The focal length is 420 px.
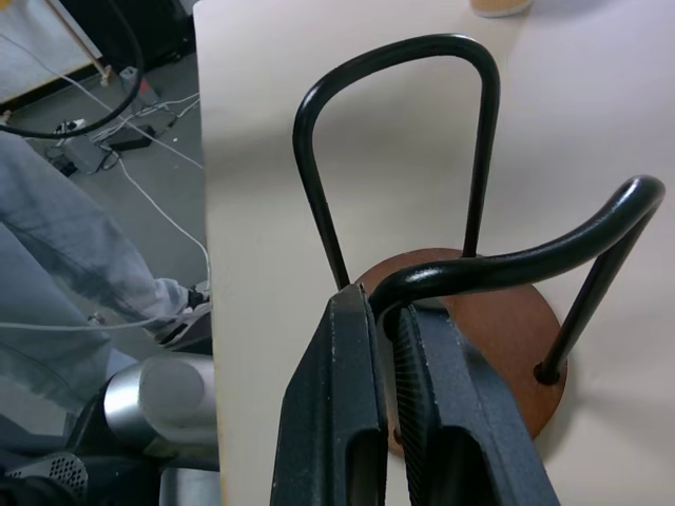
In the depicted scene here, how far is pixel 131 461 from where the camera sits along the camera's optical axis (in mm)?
339

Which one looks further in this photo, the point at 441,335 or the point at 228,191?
the point at 228,191

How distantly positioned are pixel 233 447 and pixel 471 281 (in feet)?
0.554

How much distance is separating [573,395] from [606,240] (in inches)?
4.74

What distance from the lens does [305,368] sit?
0.230ft

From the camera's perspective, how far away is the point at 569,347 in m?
0.145

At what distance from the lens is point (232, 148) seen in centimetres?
34.2

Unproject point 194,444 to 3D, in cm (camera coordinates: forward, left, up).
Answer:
(37.7, 12.5, -17.5)

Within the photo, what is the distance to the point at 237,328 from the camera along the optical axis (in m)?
0.237

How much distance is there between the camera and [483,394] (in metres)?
0.063

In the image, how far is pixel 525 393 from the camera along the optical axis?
6.35 inches

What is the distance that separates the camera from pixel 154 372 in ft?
1.229

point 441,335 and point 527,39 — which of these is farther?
point 527,39

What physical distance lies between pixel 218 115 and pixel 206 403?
0.267 metres

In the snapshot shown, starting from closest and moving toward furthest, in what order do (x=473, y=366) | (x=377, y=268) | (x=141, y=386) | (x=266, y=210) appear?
(x=473, y=366), (x=377, y=268), (x=266, y=210), (x=141, y=386)

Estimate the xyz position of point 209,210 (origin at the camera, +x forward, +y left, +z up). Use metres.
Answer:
(0.304, 0.090, 0.031)

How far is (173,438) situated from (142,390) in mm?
50

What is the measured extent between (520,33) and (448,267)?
0.316 m

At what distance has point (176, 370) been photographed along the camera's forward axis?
38.6 centimetres

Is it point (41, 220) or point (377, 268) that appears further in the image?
point (41, 220)

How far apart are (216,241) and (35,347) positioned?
0.660m

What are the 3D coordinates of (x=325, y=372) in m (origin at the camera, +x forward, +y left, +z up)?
(0.066, 0.001, -0.019)

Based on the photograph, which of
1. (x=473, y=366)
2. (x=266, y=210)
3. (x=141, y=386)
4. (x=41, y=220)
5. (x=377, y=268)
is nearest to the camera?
(x=473, y=366)
